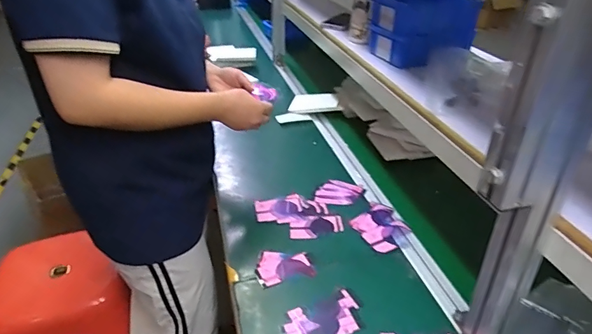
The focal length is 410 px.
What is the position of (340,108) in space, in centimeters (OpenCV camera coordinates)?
(12.1, -15.9, 113.3)

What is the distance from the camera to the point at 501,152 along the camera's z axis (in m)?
0.398

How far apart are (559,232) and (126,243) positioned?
689 mm

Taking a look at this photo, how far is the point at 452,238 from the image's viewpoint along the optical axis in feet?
2.515

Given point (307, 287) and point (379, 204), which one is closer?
point (307, 287)

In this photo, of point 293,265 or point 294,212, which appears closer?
point 293,265

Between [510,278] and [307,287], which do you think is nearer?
[510,278]

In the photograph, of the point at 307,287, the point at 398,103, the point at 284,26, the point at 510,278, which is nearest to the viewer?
the point at 510,278

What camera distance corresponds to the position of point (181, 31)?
0.688 metres

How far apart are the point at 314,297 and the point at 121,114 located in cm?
41.1

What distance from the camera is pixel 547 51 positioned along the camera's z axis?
33.8cm

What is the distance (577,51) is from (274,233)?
0.543 m

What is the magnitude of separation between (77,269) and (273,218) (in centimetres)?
58.5

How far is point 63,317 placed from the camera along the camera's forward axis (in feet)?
3.183

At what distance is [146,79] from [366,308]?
482 millimetres

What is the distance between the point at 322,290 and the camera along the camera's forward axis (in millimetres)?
643

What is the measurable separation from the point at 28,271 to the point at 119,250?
1.204 feet

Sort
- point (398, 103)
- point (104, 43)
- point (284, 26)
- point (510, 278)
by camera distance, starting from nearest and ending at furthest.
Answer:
point (510, 278), point (104, 43), point (398, 103), point (284, 26)

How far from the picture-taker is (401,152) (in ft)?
3.167

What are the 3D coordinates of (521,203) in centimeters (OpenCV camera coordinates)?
(22.5, 3.7, 41.4)

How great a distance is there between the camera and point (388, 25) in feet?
2.652

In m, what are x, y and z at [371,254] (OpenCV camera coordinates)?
(0.129, 0.149, 0.710)

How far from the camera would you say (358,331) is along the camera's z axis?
580 millimetres
